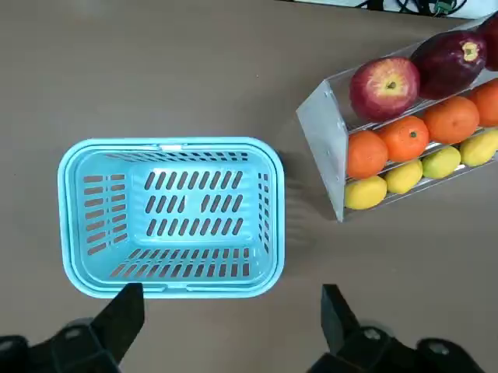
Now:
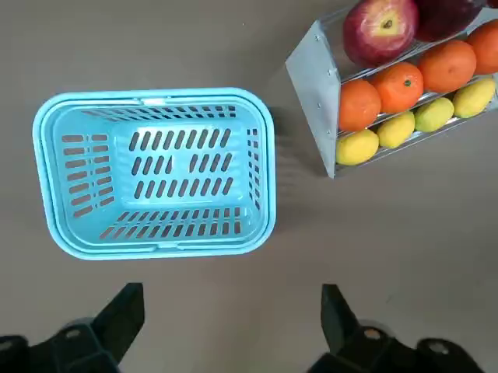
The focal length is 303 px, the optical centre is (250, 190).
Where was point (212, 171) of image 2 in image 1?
[223, 211]
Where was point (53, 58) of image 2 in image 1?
[81, 104]
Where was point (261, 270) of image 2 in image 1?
[268, 313]
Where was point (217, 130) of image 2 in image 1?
[229, 172]
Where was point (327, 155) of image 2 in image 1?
[336, 200]
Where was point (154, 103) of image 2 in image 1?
[171, 149]
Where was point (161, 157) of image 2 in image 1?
[174, 196]
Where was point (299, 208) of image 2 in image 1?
[308, 251]
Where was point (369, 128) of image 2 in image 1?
[377, 175]
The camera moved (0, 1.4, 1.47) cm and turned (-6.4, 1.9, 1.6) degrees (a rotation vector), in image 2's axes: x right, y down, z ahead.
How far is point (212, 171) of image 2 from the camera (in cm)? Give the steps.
In image 1: (223, 211)
Lens distortion: small
Without the rotation = (223, 211) rotated by (6.4, -1.9, -1.6) degrees = (213, 178)
Disparity in y = 178 − 171 = 7 px, too small to triangulate
Estimated depth ≈ 59.6 cm
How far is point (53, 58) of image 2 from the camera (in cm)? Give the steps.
In image 1: (81, 104)
Lens distortion: small
Without the rotation = (81, 104) rotated by (6.4, -1.9, -1.6) degrees = (58, 69)
Disparity in y = 69 − 58 = 11 px
Pixels from centre = 69 − 190 = -121 px
Depth = (focal length × move down − pixels from centre × move ahead) ÷ disparity = (303 × 1.4 − (-121) × 1.47) ÷ 11 = (424.2 − (-177.87)) ÷ 11 = 602.07 ÷ 11 = 54.7 cm
